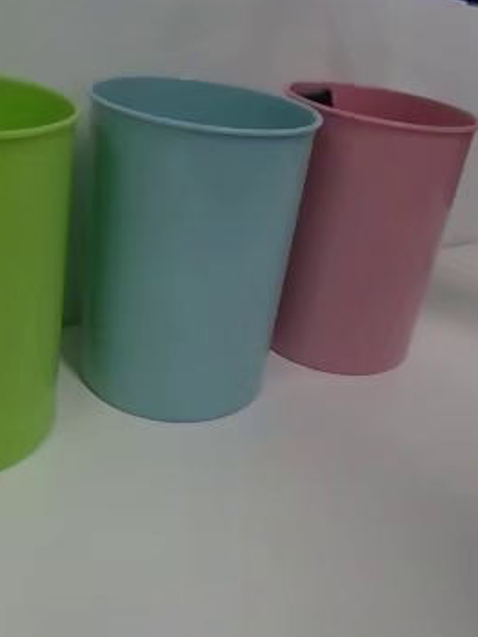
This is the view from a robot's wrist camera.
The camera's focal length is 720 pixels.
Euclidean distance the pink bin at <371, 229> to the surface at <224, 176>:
6.5 inches
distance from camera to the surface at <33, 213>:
15.3 inches
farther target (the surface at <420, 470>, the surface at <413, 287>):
the surface at <413, 287>
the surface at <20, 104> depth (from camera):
18.4 inches
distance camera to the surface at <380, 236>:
22.0 inches
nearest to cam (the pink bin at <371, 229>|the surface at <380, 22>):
the pink bin at <371, 229>
